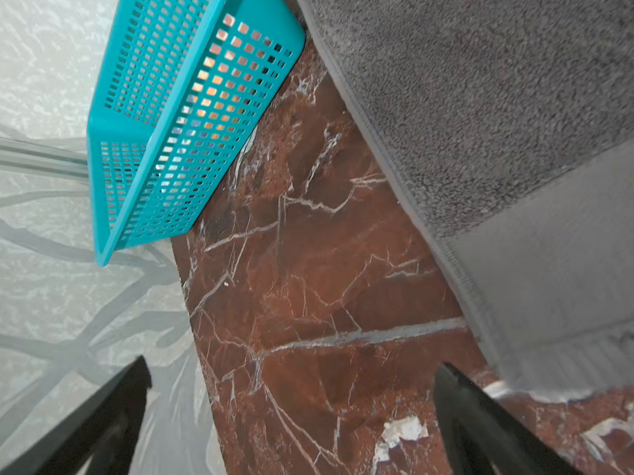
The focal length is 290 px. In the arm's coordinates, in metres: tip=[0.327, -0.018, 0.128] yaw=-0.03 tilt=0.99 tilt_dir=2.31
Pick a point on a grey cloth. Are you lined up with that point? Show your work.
Grey cloth: at (505, 63)
Where the gripper would land if lowered straight down: (432, 327)
Offset right in the image ≈ 0.052 m
Offset up in the image ≈ 0.137 m
Image right, in the arm's axes = (cos(yaw), sin(yaw)) = (cos(-0.03), sin(-0.03)) = (1.000, -0.030)
Image up, in the arm's axes = (-sin(yaw), cos(yaw)) = (0.030, 1.000)
Move = offset right * image right + offset up * image up = 0.052 * (1.000, -0.030) + 0.137 * (0.030, 1.000) = (0.056, 0.135) m
New position = tip + move = (0.327, -0.018) + (0.056, 0.135) = (0.383, 0.117) m
Length of the move = sqrt(0.056^2 + 0.135^2) = 0.146 m
Lined up (within 0.02 m)? 0.146 >= 0.02, so no
